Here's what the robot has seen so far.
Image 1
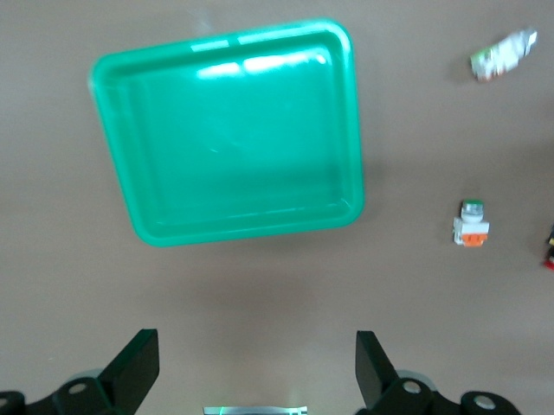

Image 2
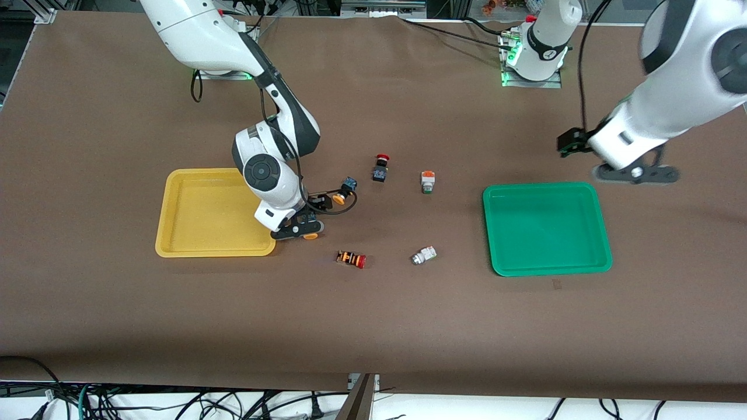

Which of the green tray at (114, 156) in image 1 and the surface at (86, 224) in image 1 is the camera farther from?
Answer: The surface at (86, 224) in image 1
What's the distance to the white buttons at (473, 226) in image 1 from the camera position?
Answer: About 0.470 metres
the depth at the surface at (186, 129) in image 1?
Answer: About 0.465 metres
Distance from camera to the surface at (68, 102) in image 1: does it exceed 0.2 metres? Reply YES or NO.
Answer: YES
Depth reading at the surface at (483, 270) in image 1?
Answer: About 0.516 metres
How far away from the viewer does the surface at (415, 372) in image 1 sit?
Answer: About 0.586 metres
